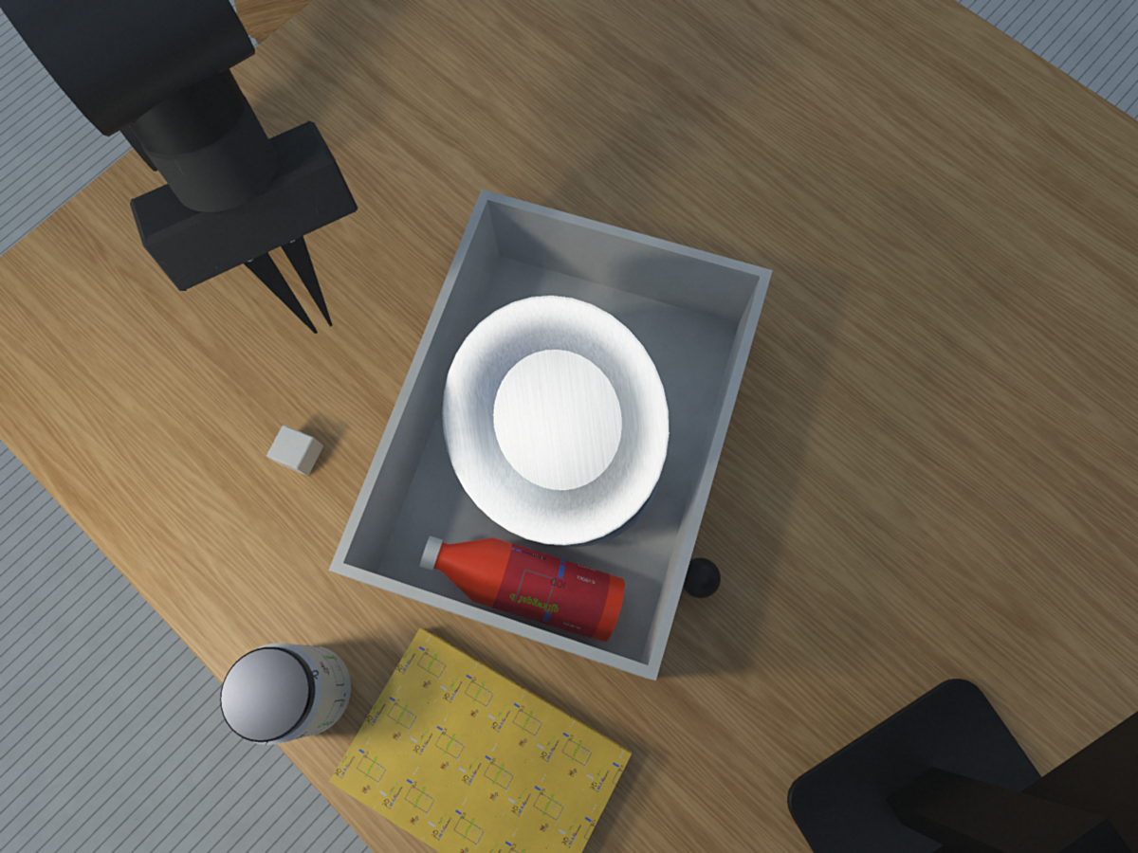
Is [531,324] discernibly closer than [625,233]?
Yes

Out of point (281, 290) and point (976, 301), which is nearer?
point (281, 290)

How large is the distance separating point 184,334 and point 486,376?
0.377 m

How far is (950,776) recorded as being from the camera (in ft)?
2.385

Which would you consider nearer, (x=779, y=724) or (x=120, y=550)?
(x=779, y=724)

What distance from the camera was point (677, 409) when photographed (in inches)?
34.83

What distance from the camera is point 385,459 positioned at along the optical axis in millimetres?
758

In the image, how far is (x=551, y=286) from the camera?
928 millimetres

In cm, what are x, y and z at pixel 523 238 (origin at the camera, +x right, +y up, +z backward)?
(-4.9, 20.1, -88.2)

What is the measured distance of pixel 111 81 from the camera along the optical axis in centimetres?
46.0

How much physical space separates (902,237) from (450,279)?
1.699 ft

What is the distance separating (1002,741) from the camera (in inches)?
30.71

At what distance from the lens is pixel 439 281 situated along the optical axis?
93.6cm

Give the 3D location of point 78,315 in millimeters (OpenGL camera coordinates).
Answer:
(-555, 126, -933)

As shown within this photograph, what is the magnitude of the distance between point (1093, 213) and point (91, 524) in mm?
1156

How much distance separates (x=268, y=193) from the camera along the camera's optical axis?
58.1 centimetres

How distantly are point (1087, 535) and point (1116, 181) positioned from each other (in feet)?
1.391
